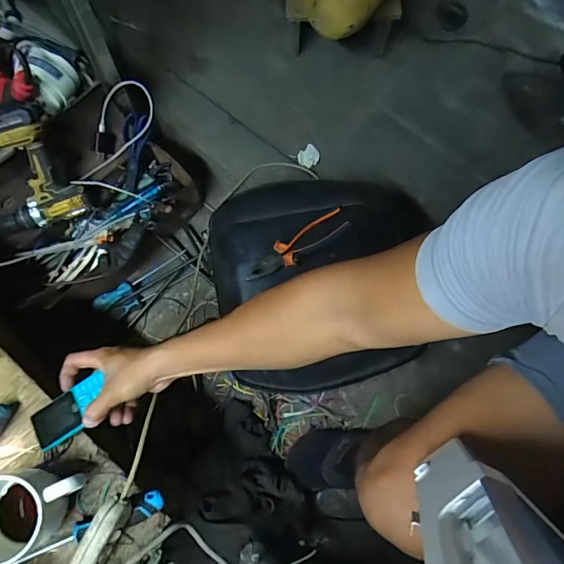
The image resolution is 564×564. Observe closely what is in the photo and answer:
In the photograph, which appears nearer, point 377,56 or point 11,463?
point 11,463

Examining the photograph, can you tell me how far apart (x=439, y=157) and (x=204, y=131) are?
0.612 meters

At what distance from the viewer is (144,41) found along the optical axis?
124.6 centimetres

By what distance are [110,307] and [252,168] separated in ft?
1.585

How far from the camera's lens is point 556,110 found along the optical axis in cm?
117.0

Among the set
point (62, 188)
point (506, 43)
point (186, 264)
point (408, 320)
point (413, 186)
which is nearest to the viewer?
point (408, 320)

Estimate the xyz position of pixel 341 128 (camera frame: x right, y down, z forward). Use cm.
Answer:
(15.6, -40.2, 115.6)

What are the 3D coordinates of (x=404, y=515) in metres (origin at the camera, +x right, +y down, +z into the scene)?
(0.113, 0.217, 0.409)

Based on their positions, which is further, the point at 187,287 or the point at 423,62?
the point at 423,62

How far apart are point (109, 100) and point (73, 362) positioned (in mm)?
607

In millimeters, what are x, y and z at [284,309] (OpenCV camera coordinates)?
(3, 29, 457)

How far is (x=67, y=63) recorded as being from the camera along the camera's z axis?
855 millimetres

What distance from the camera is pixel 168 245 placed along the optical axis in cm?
100.1

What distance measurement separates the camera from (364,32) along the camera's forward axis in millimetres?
1134

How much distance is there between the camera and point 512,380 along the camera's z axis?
443 millimetres

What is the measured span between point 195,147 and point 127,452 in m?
0.768

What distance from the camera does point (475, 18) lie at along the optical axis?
1.254m

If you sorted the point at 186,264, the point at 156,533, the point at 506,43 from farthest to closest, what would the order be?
the point at 506,43 > the point at 186,264 > the point at 156,533

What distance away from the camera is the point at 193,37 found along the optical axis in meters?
1.264

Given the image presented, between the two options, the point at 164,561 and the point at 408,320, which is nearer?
the point at 408,320

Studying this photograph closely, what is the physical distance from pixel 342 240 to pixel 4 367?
531 millimetres

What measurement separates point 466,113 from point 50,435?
1206 mm

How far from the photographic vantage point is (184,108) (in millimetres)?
1141
